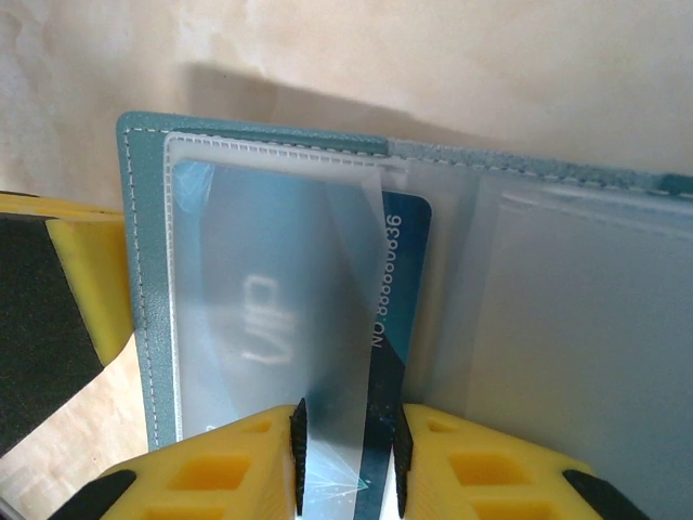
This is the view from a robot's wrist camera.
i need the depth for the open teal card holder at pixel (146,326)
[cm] 10.4 cm
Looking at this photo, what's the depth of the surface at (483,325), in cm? 7.7 cm
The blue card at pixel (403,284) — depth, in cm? 8.0 cm
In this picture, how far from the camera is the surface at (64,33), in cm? 12.7 cm
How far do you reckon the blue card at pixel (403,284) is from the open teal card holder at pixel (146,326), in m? 0.066 m
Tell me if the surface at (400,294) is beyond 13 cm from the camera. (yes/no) no
